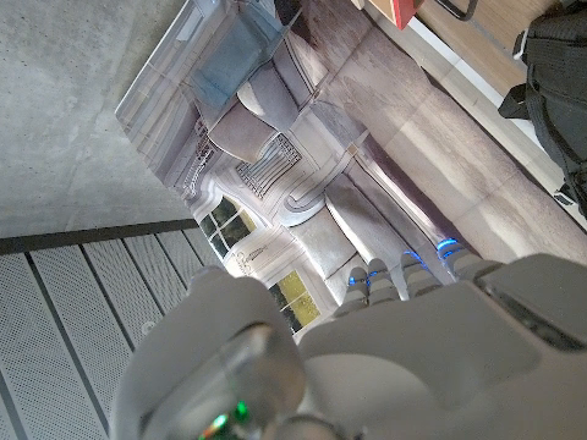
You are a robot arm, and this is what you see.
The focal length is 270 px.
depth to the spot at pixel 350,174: 757 millimetres
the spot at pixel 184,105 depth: 1053 millimetres
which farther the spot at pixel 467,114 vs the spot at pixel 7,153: the spot at pixel 7,153
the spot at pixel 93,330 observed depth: 1240 millimetres
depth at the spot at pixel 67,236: 1438 millimetres
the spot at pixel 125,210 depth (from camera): 1597 millimetres
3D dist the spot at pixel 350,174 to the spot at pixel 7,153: 1190 millimetres
